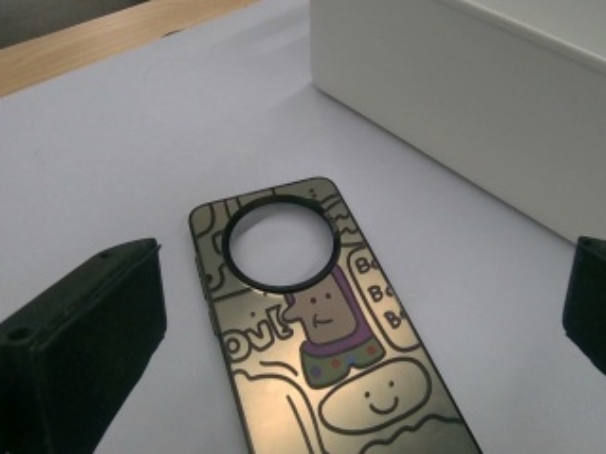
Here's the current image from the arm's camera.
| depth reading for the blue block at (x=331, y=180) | Not in this picture. |
| the case at (x=336, y=349) depth estimate | 17 centimeters. |
| farther item, the spot at (x=65, y=80) vs the spot at (x=506, y=424) | The spot at (x=65, y=80). |
